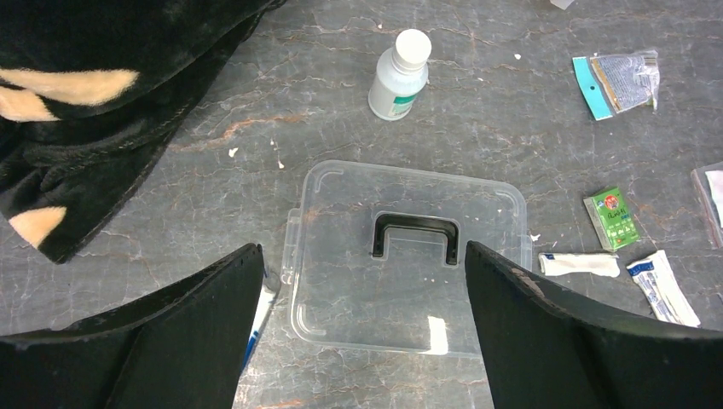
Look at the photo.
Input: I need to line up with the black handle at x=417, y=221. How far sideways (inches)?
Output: 1.9 inches right
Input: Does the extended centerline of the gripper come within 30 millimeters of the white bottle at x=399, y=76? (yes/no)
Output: no
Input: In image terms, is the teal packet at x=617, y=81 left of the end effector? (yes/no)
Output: no
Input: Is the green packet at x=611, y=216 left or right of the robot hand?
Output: right
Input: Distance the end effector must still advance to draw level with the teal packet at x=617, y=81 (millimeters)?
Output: 283 millimeters
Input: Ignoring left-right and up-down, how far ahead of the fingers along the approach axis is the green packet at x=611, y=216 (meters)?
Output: 0.146 meters
